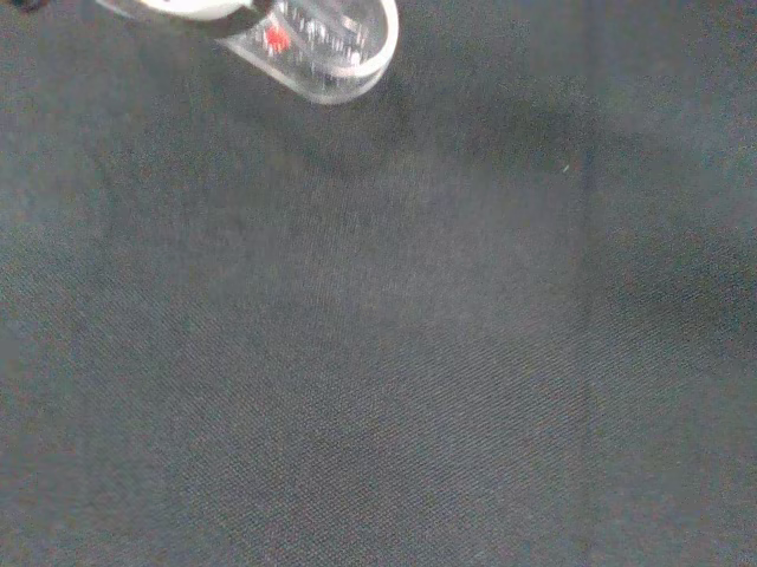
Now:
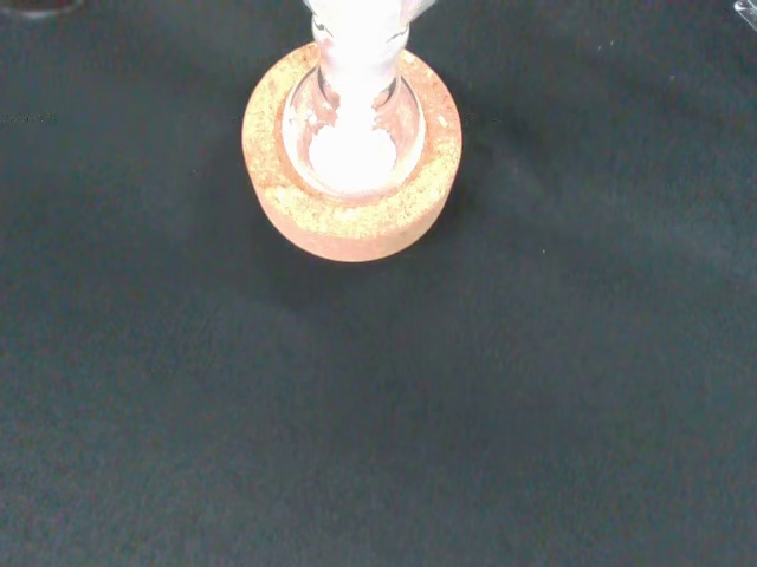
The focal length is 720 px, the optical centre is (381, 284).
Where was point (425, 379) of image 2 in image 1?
out of view
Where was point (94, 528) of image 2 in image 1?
out of view
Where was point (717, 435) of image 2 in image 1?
[92, 546]
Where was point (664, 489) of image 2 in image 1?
out of view
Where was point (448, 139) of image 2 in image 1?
out of view
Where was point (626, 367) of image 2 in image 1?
out of view
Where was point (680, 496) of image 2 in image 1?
out of view
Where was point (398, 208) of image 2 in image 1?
out of view
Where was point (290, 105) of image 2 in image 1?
out of view
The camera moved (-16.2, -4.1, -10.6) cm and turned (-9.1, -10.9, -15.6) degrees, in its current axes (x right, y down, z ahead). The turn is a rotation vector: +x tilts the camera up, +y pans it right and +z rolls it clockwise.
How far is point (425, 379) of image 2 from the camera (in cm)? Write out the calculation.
Same point in image 1: out of view, so can't triangulate
Depth by eye ≈ 26.9 cm
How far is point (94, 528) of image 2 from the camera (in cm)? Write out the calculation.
Same point in image 1: out of view, so can't triangulate
Depth by eye ≈ 25.2 cm
